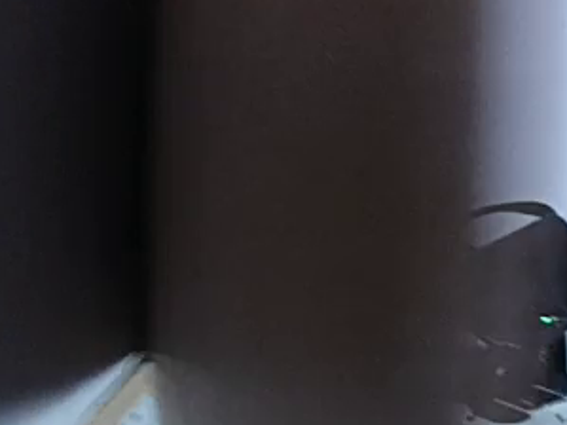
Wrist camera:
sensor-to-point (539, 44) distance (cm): 71
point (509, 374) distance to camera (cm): 36
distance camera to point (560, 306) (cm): 30
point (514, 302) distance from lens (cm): 31
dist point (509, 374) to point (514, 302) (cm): 8
